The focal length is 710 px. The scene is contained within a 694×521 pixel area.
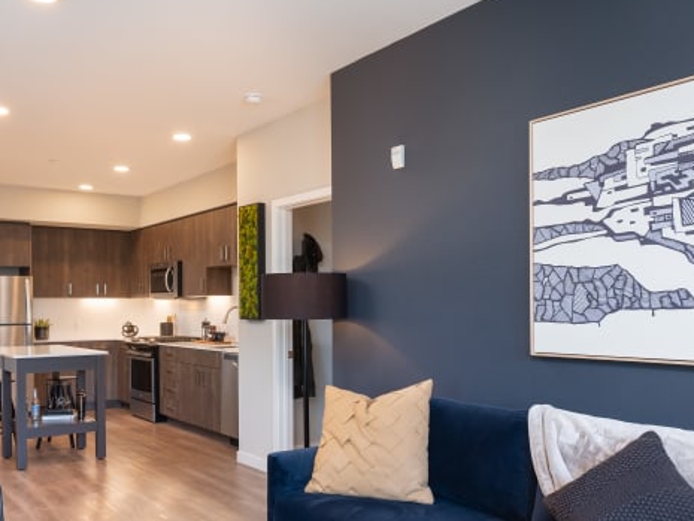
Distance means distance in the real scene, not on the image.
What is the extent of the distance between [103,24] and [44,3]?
32cm

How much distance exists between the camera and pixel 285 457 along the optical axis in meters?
3.07

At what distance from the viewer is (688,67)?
8.70ft

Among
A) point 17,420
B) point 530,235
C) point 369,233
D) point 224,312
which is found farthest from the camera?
point 224,312

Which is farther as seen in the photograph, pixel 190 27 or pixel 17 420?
pixel 17 420

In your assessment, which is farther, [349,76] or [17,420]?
[17,420]

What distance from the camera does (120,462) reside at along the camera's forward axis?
5510 mm

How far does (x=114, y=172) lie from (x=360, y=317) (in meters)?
4.12

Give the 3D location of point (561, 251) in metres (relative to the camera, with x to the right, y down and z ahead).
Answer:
(0.89, -0.03, 3.00)

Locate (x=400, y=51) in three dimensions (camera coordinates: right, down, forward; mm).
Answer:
(282, -1117, 3926)

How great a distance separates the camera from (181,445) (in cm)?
622

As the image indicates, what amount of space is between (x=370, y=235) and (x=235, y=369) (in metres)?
2.61

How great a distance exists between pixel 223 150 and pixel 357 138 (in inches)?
93.5

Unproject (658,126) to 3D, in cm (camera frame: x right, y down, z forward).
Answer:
(115, -49, 270)

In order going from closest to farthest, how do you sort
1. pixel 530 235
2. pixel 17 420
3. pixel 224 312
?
pixel 530 235 < pixel 17 420 < pixel 224 312

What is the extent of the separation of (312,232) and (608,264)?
3987 millimetres

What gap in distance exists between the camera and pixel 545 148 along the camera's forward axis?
10.2 ft

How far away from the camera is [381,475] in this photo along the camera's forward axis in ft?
9.35

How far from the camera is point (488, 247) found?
11.1 ft

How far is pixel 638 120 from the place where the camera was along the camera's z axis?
277cm

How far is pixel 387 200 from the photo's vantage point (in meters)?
4.00

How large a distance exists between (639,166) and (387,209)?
1.53m

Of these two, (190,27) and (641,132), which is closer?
(641,132)
